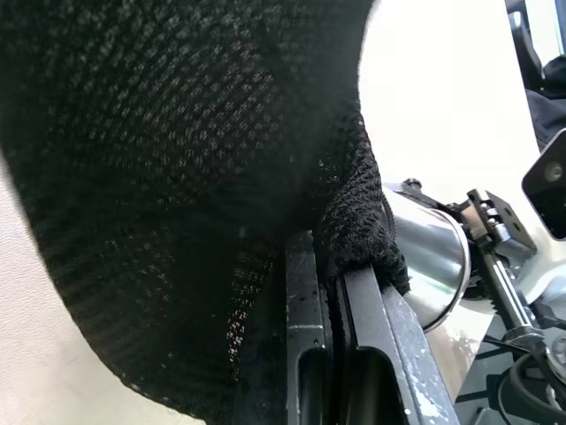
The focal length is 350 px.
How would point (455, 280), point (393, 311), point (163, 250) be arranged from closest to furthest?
point (393, 311), point (163, 250), point (455, 280)

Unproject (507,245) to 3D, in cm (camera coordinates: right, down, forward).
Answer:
(10.2, 1.5, 15.8)

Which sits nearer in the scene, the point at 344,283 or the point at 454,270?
the point at 344,283

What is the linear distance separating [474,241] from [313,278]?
0.132 metres

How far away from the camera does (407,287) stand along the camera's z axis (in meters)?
0.082

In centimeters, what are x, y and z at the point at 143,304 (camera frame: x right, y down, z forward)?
(-3.6, 2.4, 9.2)

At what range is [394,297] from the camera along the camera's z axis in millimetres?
69

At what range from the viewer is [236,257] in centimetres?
9.2

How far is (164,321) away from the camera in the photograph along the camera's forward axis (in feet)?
0.306

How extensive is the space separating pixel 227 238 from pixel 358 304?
0.039 meters

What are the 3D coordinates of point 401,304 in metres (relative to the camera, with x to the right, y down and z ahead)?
(0.023, 0.017, 0.068)

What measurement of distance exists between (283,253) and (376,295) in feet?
0.072

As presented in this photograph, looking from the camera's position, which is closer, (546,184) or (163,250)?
(163,250)

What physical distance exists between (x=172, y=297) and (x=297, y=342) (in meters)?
0.047

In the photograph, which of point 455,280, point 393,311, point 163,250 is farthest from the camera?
point 455,280

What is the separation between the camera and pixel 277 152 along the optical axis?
0.083m

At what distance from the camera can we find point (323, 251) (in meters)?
0.073

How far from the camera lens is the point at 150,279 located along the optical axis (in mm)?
91

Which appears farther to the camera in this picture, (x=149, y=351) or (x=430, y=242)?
(x=430, y=242)

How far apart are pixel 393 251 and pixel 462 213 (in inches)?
4.83

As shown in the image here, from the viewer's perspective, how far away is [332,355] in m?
0.060

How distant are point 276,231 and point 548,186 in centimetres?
13.4

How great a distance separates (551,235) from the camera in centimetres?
15.5
